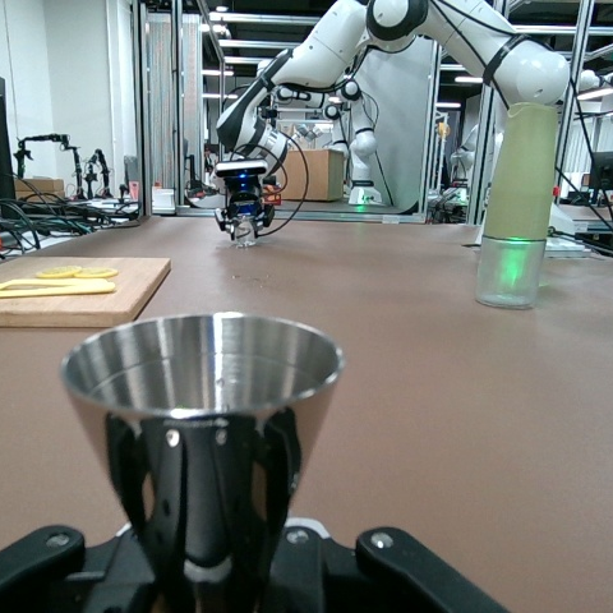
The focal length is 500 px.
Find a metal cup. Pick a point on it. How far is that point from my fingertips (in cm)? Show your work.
Where the fingertips would meet: at (230, 498), depth ≈ 16.4 cm
Metal cup: at (238, 382), depth ≈ 10.0 cm
Forward = object depth − fingertip depth = 10.0 − 16.4 = -6.4 cm
Right of the fingertips ≈ 0.6 cm
Down from the fingertips ≈ -4.8 cm
Total distance = √(forward² + right² + down²) = √((-6.4)² + 0.6² + (-4.8)²) = 8.0 cm
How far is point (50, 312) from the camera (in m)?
0.476
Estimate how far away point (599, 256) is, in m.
1.046
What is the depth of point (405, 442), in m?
0.287
